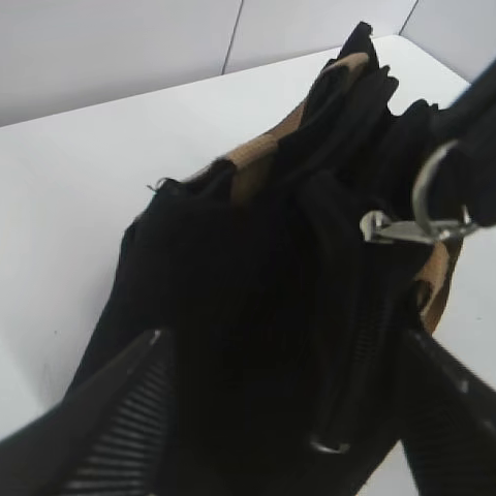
Compute the depth of the bag near (254, 289) in camera coordinates. I need it in meters. Just the number.
Answer:
0.186
is the bag near (254, 289) left of the jaws
Reply YES or NO.
Answer:
YES
